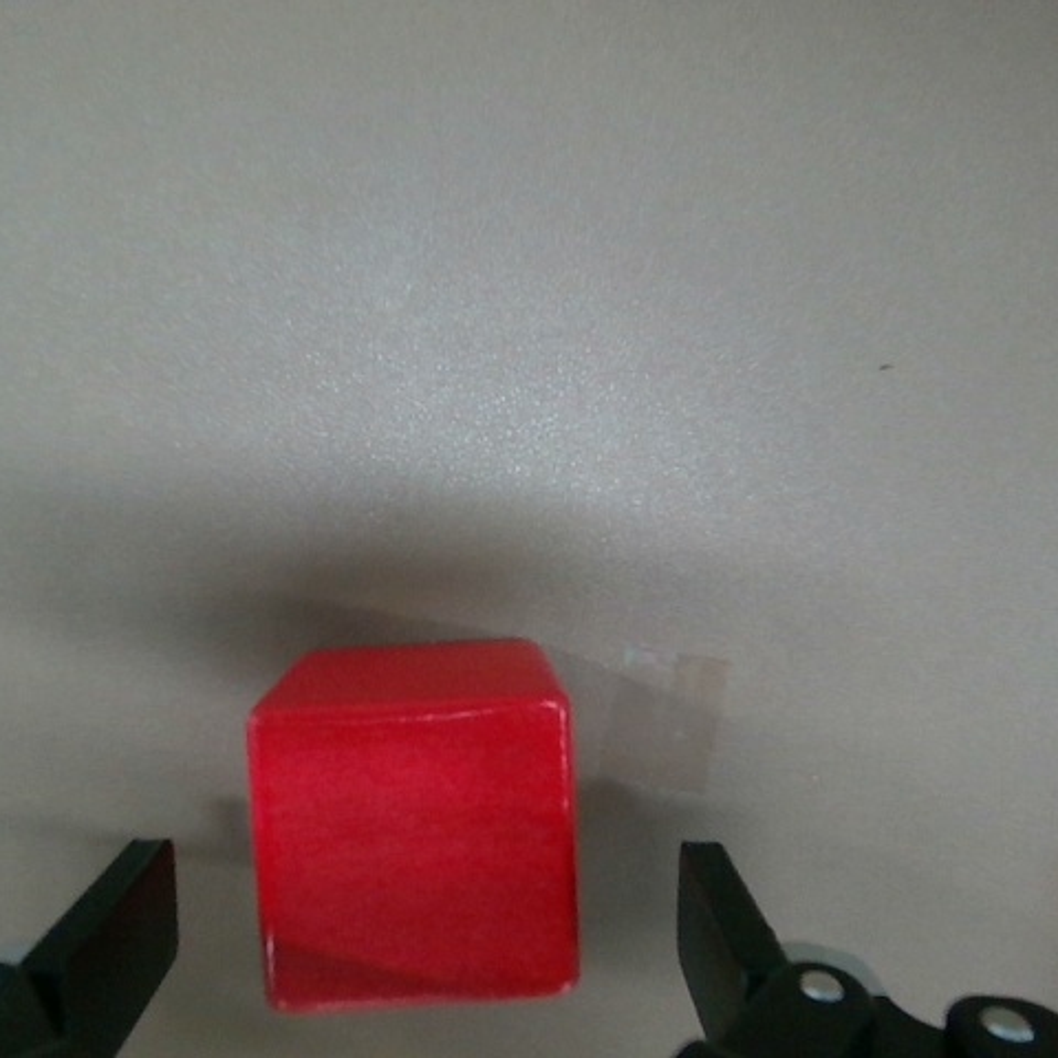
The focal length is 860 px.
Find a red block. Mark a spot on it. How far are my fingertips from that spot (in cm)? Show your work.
Where the fingertips would meet: at (429, 861), depth ≈ 16.4 cm
Red block: at (411, 765), depth ≈ 12.6 cm
Ahead = object depth − fingertip depth = 12.6 − 16.4 = -3.8 cm
Right of the fingertips ≈ 0.0 cm
Down from the fingertips ≈ -2.9 cm
Straight-line distance = √(ahead² + right² + down²) = √((-3.8)² + 0.0² + (-2.9)²) = 4.8 cm
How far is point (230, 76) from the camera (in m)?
0.158
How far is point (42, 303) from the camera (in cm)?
16.0
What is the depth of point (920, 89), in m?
0.164
